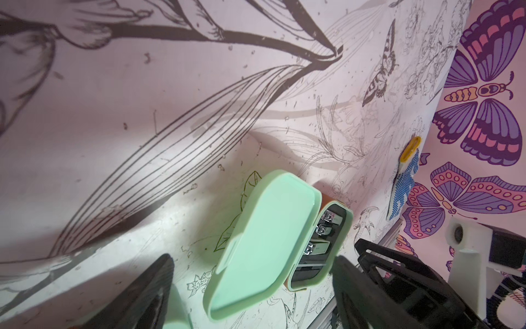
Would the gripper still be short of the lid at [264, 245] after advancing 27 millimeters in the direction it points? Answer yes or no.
yes
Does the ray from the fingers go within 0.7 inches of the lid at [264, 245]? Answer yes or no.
no
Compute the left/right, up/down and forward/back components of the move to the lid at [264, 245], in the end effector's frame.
8 millimeters right, 31 millimeters down and 39 millimeters forward
